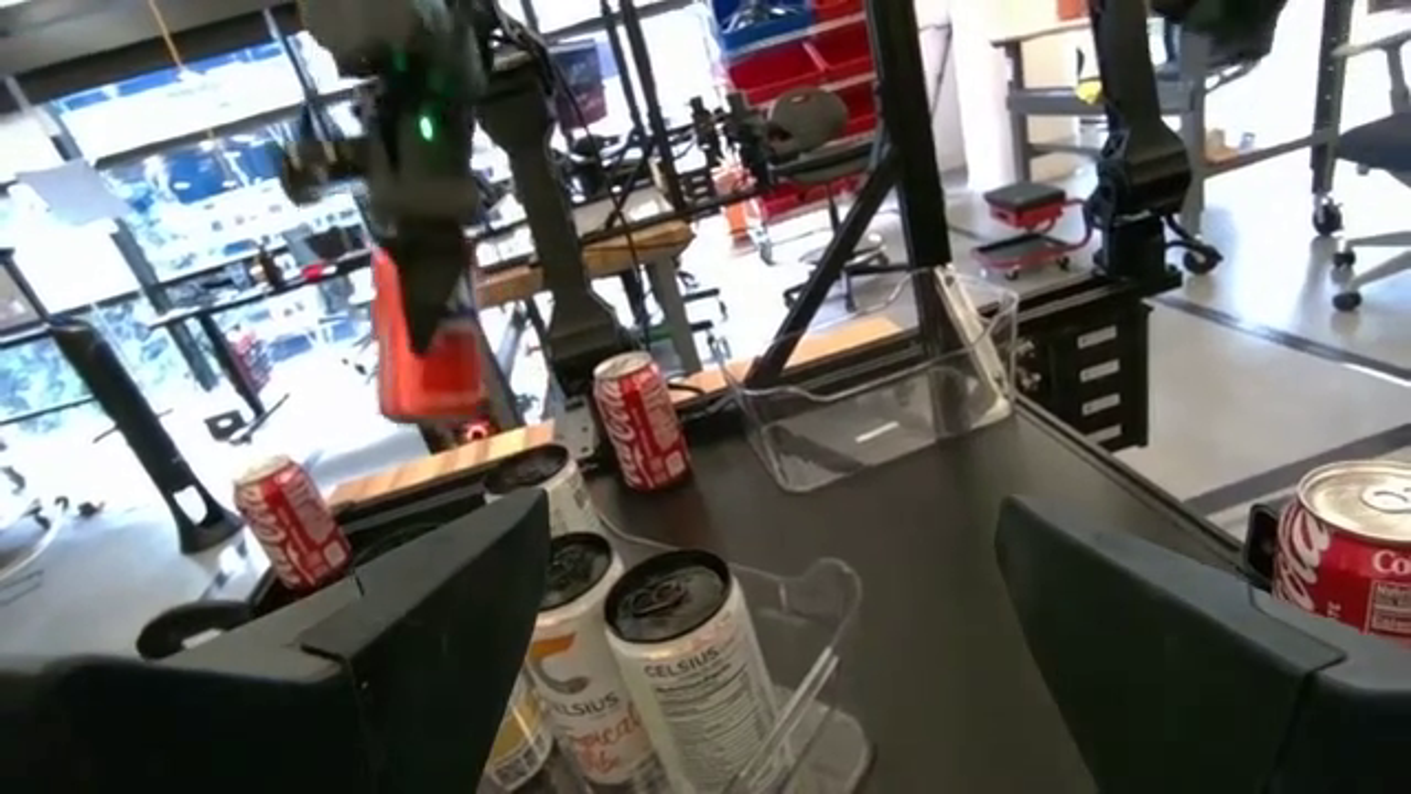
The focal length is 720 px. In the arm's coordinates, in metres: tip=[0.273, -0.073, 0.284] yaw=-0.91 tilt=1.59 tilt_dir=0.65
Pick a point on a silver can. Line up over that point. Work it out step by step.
Silver can: at (684, 640)
Where the gripper would land: below the image
Offset right in the image ~ -0.050 m
Offset up in the image ~ 0.126 m
Image right, in the arm's axes = (cos(yaw), sin(yaw)) = (cos(-0.91), sin(-0.91)) = (0.614, -0.790)
Image up, in the arm's axes = (-sin(yaw), cos(yaw)) = (0.790, 0.614)
Move = offset right * image right + offset up * image up = -0.050 * (0.614, -0.790) + 0.126 * (0.790, 0.614) = (0.069, 0.117) m
Target = tip + move = (0.273, -0.073) + (0.069, 0.117) = (0.342, 0.044) m
Length of the move = sqrt(0.069**2 + 0.117**2) = 0.136 m
Lined up already (within 0.02 m)? 0.136 >= 0.02, so no
